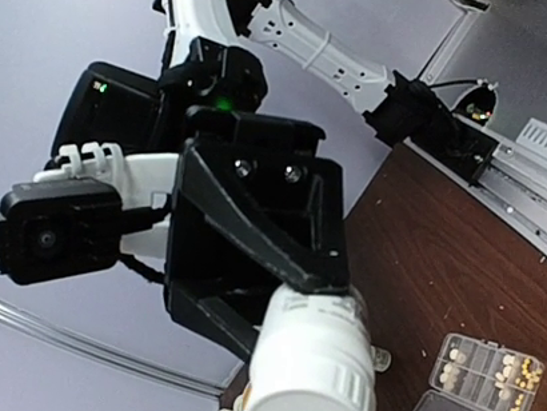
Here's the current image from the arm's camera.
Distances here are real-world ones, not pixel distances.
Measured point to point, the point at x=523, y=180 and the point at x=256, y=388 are 48.7 cm apart.
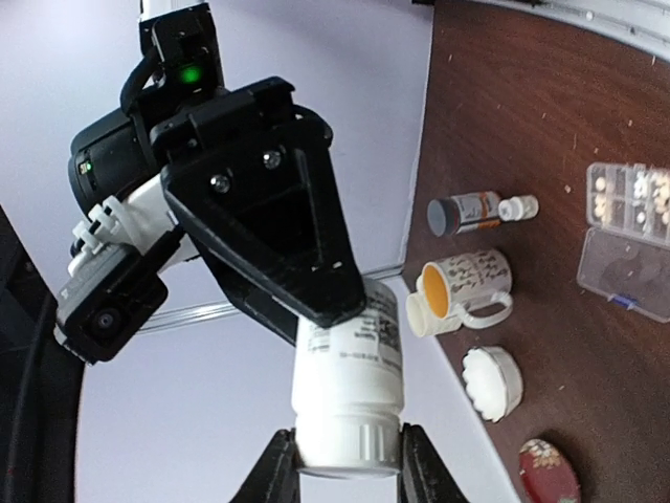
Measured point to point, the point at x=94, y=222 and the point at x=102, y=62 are 54.9 cm apart.
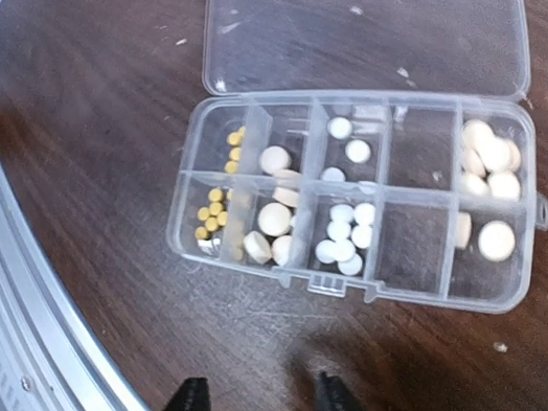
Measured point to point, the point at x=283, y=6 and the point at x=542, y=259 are 15.8 cm apart.
